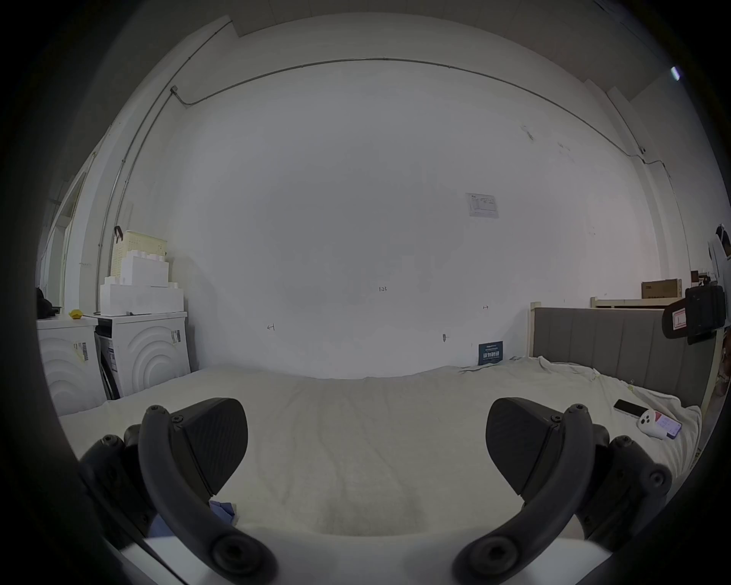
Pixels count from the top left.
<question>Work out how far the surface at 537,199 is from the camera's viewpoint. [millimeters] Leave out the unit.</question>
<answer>1180</answer>
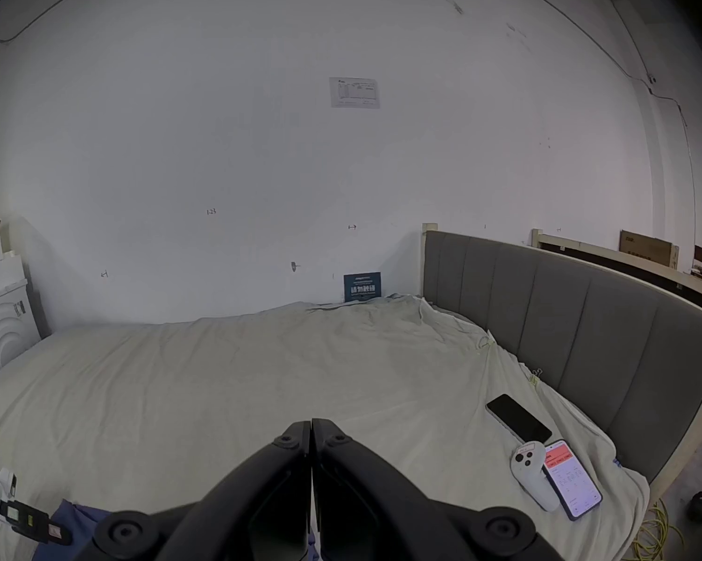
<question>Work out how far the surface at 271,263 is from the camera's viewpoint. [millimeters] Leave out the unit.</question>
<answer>1137</answer>
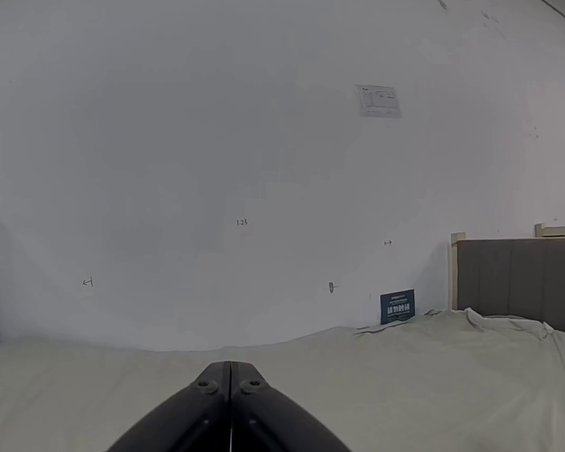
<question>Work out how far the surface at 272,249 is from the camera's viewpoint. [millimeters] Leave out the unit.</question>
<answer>1161</answer>
